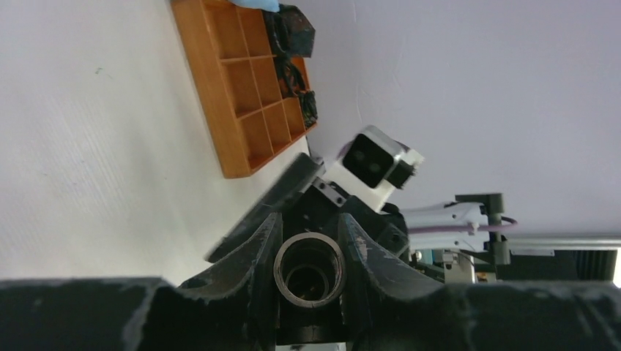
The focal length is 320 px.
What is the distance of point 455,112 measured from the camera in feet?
2.58

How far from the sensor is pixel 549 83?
71.0 centimetres

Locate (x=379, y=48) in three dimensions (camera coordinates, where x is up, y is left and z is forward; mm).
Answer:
(315, -158, 776)

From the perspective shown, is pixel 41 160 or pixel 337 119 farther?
pixel 337 119

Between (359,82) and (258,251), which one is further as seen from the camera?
(359,82)

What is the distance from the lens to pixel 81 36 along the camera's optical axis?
30.9 centimetres

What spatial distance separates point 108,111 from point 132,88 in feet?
0.14

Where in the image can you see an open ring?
(309, 267)

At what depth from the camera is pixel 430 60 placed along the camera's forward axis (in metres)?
0.76

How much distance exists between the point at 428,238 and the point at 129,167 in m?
0.36

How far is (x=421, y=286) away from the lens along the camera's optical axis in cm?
6.4

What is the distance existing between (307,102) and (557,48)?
21.95 inches

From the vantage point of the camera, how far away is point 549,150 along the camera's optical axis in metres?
0.76

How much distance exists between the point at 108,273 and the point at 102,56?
225 mm

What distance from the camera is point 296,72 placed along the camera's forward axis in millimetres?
638

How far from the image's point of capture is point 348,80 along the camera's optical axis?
2.717ft

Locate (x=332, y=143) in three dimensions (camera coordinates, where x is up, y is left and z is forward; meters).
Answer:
(0.094, -0.050, 0.913)
